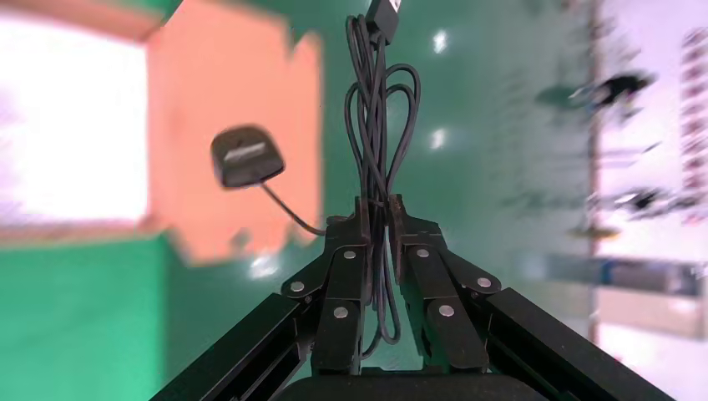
**Question:** Which is further into the scene, the spot at [268, 90] or the spot at [556, 358]?
A: the spot at [556, 358] B: the spot at [268, 90]
**Answer:** B

**Question:** What depth would a depth sensor at the camera report for the spot at [225, 357]?
**Answer:** 3 in

**Question:** Work out how far the spot at [474, 386] is from the camera's viewpoint.
**Answer:** 3 in

**Question:** Checking: how far is the spot at [286, 357] from my camera right now?
A: 4 in B: 2 in
**Answer:** A

**Question:** What's the z-distance of the spot at [0, 185] from the camera?
A: 11 in B: 5 in C: 2 in D: 23 in
**Answer:** A

